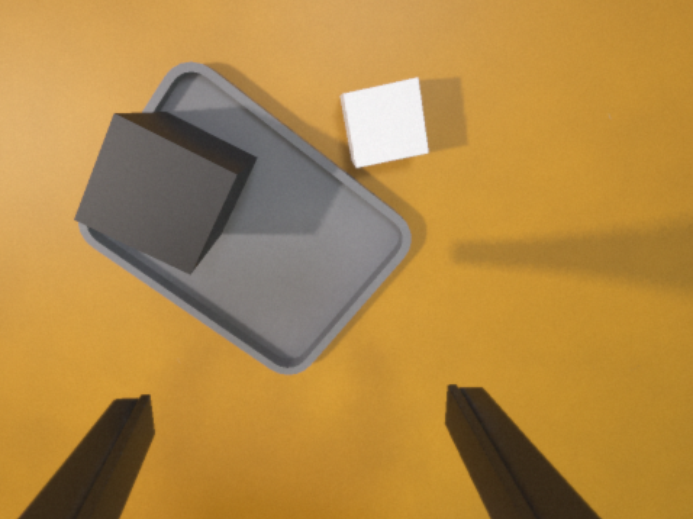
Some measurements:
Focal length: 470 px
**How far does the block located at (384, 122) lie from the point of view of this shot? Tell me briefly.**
The z-distance from the camera to the block located at (384, 122) is 0.177 metres.

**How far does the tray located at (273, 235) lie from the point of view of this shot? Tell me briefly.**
The z-distance from the camera to the tray located at (273, 235) is 0.214 metres.

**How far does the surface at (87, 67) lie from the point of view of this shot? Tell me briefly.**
The z-distance from the camera to the surface at (87, 67) is 0.189 metres.

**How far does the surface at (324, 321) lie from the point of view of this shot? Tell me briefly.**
The z-distance from the camera to the surface at (324, 321) is 0.229 metres.

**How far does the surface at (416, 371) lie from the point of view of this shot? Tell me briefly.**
The z-distance from the camera to the surface at (416, 371) is 0.244 metres.

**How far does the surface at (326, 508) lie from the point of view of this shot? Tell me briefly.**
The z-distance from the camera to the surface at (326, 508) is 0.267 metres.

